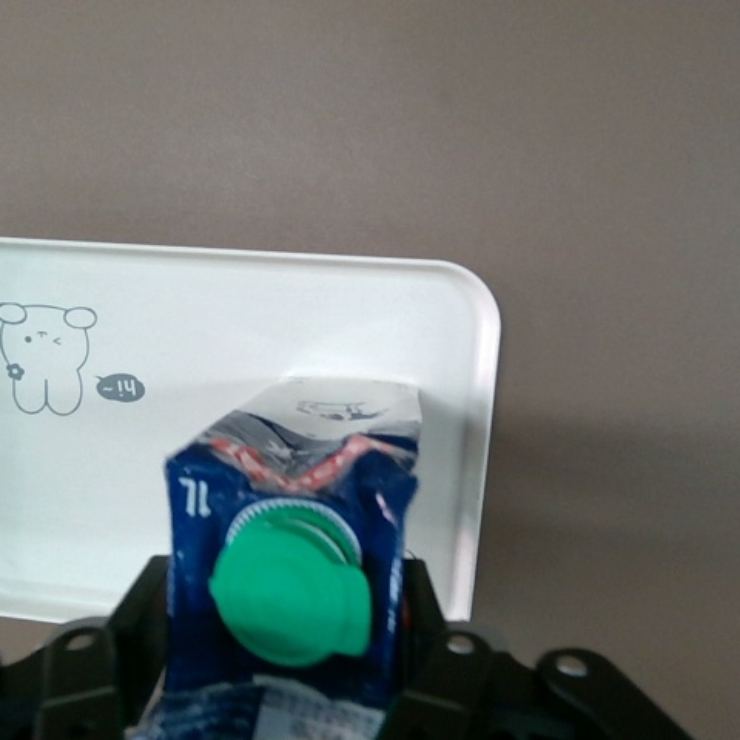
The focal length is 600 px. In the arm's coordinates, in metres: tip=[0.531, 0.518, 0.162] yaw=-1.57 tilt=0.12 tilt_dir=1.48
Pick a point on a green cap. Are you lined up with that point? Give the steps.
Green cap: at (290, 594)
Spot straight below the gripper: (291, 589)
Error right in the image ≈ 0.007 m
Error up in the image ≈ 0.018 m
Image right, in the arm's axes = (cos(yaw), sin(yaw)) = (cos(-1.57), sin(-1.57)) = (0.001, -1.000)
Image up, in the arm's axes = (-sin(yaw), cos(yaw)) = (1.000, 0.001)
Move = error right * image right + error up * image up = 0.007 * (0.001, -1.000) + 0.018 * (1.000, 0.001) = (0.018, -0.007) m
New position = tip + move = (0.531, 0.518) + (0.018, -0.007) = (0.549, 0.511) m
Distance to move = sqrt(0.018^2 + (-0.007)^2) = 0.019 m
Lined up (within 0.02 m)? 0.019 < 0.02, so yes
